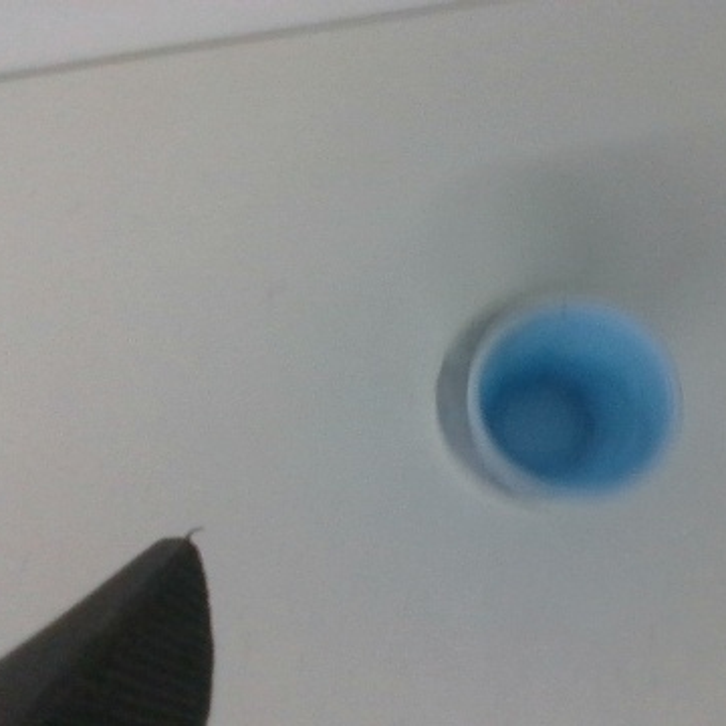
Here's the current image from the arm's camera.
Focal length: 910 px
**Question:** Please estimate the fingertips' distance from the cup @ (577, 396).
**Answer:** 26.5 centimetres

